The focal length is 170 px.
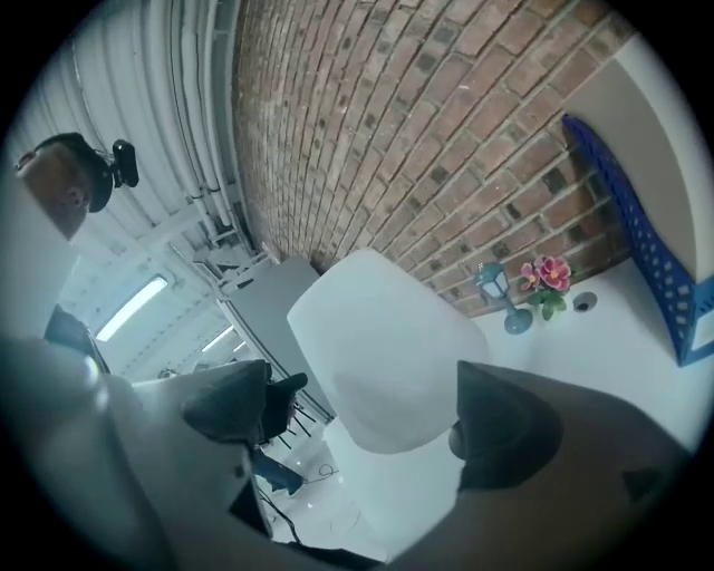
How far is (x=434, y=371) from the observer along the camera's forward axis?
0.120m

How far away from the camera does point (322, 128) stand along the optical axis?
0.436 m

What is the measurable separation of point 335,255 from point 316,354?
749 mm

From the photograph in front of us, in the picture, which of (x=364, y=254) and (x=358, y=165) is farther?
(x=358, y=165)

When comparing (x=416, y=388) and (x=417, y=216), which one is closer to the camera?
(x=416, y=388)

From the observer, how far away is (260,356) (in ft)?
2.456

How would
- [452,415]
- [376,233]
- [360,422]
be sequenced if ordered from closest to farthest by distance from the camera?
[452,415]
[360,422]
[376,233]

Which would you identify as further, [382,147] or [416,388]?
[382,147]

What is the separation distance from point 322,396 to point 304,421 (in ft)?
7.251

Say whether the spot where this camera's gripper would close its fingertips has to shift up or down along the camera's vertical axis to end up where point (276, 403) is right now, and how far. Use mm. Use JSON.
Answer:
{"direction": "down", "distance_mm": 123}

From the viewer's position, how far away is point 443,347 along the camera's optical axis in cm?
13.1

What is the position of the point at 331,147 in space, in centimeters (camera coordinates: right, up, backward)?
(-8.1, 45.8, -46.9)

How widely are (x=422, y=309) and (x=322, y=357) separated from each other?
4.14 inches

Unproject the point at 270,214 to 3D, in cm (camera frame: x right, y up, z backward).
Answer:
(-65.6, 53.5, -115.5)

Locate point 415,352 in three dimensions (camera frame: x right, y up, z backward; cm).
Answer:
(4.9, -5.7, -13.0)

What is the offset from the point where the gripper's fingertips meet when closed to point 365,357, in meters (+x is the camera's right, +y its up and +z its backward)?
(0.015, -0.009, -0.030)

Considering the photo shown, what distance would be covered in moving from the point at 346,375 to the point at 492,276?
13.25 inches

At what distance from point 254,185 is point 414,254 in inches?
49.70

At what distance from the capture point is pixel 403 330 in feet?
0.453

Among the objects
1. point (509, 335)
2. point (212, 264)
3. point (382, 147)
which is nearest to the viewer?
point (509, 335)

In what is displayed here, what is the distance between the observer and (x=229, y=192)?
1.455 meters

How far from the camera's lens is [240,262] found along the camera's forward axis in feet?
7.042

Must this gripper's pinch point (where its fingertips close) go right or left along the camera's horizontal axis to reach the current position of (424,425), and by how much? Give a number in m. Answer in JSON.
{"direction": "right", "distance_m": 0.061}

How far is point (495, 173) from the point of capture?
0.247 m

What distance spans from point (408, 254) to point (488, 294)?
276 millimetres

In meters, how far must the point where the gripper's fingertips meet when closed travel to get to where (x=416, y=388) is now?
0.063

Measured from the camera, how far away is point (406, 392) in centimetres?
11.8
